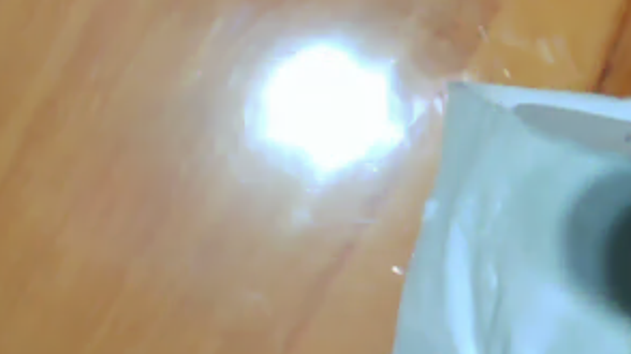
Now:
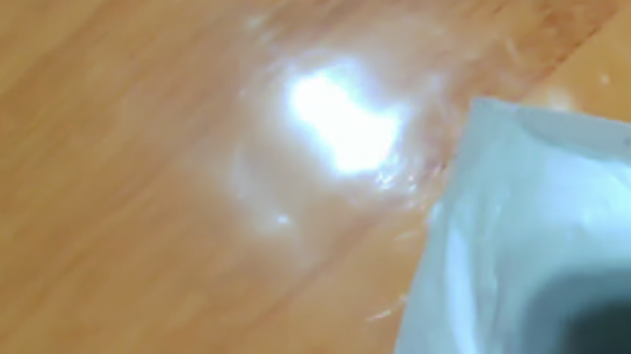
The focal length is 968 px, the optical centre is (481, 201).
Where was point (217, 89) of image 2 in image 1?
[150, 191]
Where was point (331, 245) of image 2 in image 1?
[300, 303]
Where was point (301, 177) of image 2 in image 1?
[253, 249]
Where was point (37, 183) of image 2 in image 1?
[12, 328]
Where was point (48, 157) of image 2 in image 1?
[14, 302]
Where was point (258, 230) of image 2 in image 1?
[229, 310]
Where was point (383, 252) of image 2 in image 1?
[350, 295]
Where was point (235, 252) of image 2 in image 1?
[213, 336]
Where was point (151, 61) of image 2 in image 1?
[80, 184]
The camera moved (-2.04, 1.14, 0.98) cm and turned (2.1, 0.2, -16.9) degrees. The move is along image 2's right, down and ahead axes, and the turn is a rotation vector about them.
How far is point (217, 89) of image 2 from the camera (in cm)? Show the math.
Same point in image 1: (150, 191)
Lens distortion: small
Corrected for the turn = (150, 191) rotated by (-2.1, -0.2, 16.9) degrees = (159, 130)
Disparity in x = 159 - 217 = -58 px
Pixels from centre = 159 - 481 = -322 px
Depth = (focal length * move right - pixels from centre * move ahead) / disparity = (968 * (-2.04) - (-322) * 0.98) / (-58) = (-1974.72 - (-315.56)) / (-58) = -1659.16 / (-58) = 28.6 cm
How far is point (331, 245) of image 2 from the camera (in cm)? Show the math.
Same point in image 1: (300, 303)
Lens distortion: small
Corrected for the turn = (300, 303) rotated by (-2.1, -0.2, 16.9) degrees = (269, 281)
Disparity in x = 269 - 331 = -62 px
Pixels from centre = 269 - 481 = -212 px
Depth = (focal length * move right - pixels from centre * move ahead) / disparity = (968 * (-2.04) - (-212) * 0.98) / (-62) = (-1974.72 - (-207.76)) / (-62) = -1766.96 / (-62) = 28.5 cm
